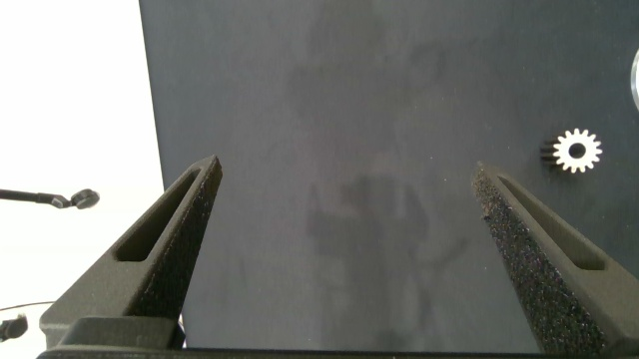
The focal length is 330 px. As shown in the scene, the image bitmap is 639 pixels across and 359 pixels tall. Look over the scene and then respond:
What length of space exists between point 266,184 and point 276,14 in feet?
0.660

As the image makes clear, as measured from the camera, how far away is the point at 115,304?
0.067 metres

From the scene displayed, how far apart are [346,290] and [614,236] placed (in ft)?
0.936

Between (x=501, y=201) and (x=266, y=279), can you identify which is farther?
(x=266, y=279)

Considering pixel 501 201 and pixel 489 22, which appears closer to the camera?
pixel 501 201

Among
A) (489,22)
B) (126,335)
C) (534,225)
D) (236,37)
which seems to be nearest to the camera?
(126,335)

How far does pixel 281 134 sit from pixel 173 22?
0.644 feet

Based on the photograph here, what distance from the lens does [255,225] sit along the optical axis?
0.392 metres

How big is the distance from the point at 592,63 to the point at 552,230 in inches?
13.62

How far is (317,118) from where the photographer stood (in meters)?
0.376

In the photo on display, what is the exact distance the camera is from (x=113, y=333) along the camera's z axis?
6.1 centimetres

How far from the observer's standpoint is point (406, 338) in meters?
0.369

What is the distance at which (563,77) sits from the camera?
0.335 metres

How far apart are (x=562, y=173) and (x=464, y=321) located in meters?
0.191

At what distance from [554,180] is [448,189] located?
108 millimetres

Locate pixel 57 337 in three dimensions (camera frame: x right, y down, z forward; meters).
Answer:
(-0.052, 0.032, 0.064)

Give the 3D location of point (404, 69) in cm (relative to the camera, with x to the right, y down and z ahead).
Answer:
(9.5, -12.2, 35.9)

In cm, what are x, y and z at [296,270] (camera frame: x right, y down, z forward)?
(-2.8, 11.0, 38.7)

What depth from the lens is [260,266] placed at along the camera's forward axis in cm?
39.3

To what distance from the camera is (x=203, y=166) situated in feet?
0.380

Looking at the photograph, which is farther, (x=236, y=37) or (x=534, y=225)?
(x=236, y=37)

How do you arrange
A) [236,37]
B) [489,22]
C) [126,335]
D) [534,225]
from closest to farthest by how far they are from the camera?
[126,335]
[534,225]
[489,22]
[236,37]

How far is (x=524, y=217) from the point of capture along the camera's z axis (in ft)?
0.307
